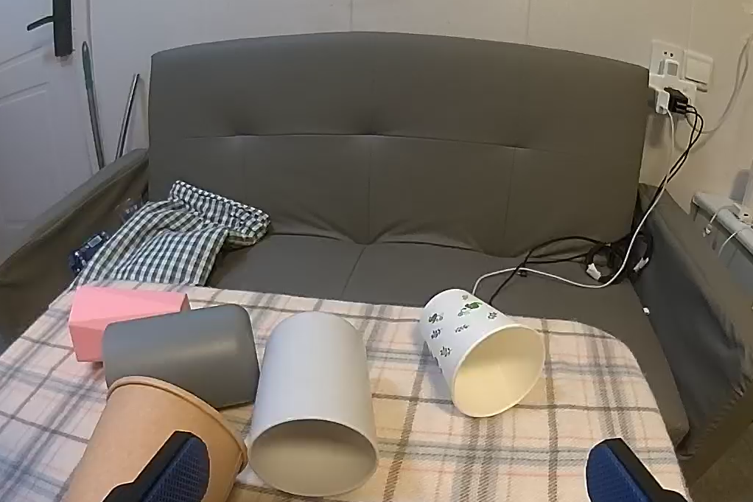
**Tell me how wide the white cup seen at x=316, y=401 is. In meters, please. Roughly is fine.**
0.06 m

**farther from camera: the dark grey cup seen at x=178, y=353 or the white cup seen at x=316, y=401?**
The dark grey cup

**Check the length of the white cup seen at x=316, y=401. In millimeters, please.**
115 mm

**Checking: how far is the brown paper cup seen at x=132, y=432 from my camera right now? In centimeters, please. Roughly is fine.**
18 cm

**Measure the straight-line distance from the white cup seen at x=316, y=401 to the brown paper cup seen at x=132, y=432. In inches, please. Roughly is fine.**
4 in

